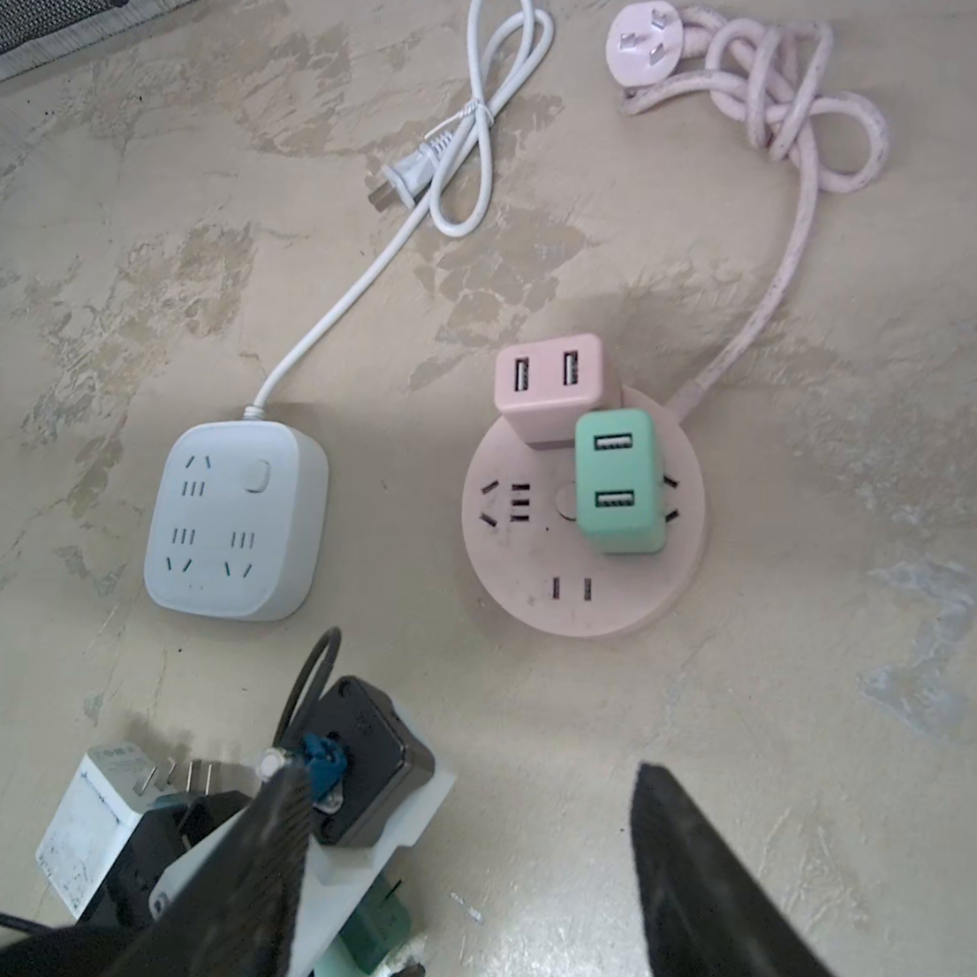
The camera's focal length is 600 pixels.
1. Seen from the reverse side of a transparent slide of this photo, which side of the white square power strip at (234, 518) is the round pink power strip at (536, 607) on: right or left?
left
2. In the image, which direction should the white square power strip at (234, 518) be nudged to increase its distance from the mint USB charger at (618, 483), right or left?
left
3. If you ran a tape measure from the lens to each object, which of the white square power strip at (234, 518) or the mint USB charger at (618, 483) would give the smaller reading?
the mint USB charger
